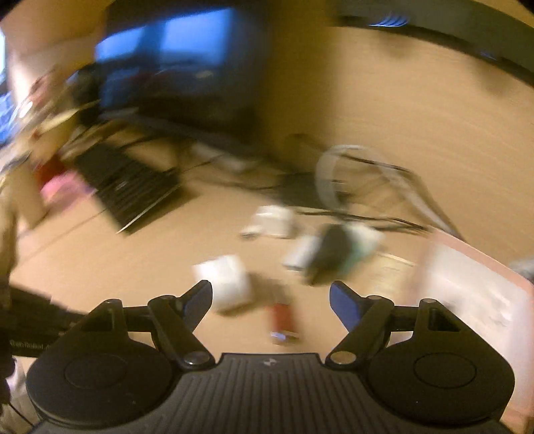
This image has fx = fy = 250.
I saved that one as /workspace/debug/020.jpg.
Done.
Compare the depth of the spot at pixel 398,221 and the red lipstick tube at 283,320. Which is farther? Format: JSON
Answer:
{"value": "spot at pixel 398,221"}
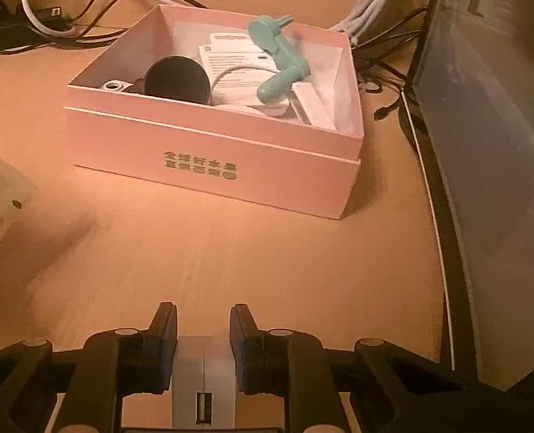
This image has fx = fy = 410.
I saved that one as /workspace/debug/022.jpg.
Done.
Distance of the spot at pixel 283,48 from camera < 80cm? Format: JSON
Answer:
{"value": true}
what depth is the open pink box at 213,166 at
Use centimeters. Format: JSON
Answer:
{"value_cm": 27.2}
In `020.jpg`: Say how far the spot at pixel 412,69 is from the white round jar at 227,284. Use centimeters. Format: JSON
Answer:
{"value_cm": 37.3}
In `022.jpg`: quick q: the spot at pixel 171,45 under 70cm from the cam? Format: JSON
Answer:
{"value": true}
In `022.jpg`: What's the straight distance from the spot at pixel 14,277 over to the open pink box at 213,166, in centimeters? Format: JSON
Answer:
{"value_cm": 14.6}
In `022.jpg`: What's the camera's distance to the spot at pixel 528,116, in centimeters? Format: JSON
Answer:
{"value_cm": 18.4}
